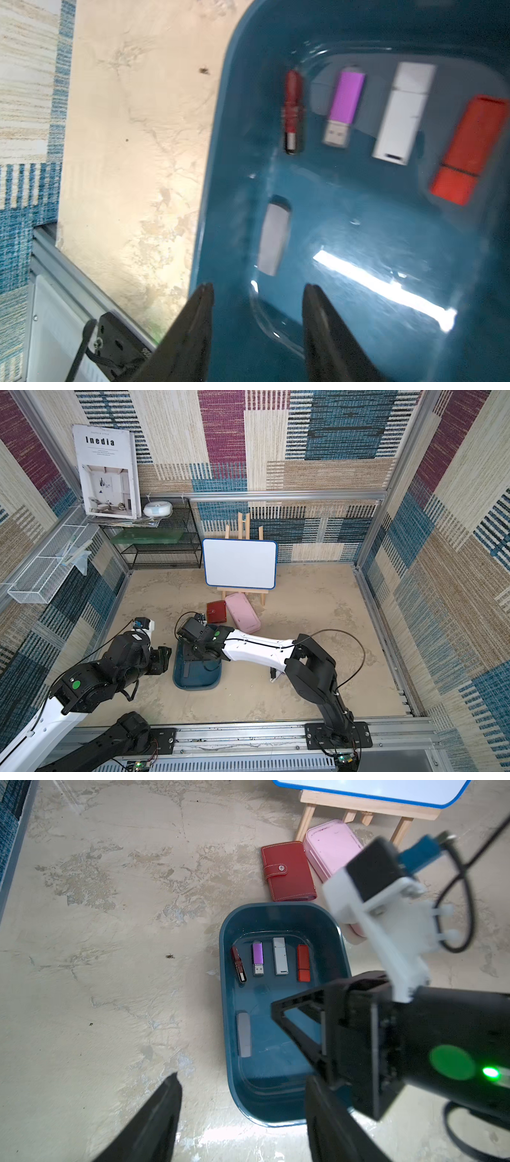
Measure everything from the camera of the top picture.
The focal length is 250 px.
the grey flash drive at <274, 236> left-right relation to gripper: right
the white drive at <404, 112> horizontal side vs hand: right
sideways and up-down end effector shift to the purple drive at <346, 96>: right 6 centimeters, then up 5 centimeters
